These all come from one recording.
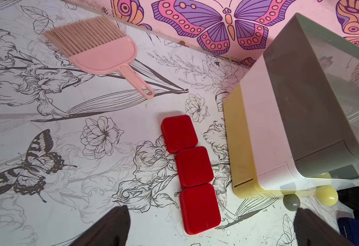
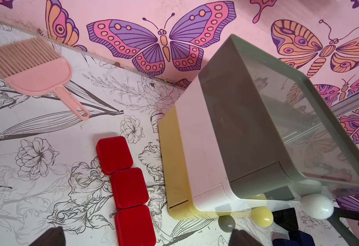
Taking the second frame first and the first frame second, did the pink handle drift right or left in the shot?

right

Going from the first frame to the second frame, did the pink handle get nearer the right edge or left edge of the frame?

left edge

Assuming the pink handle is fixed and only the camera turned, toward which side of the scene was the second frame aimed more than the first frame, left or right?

right

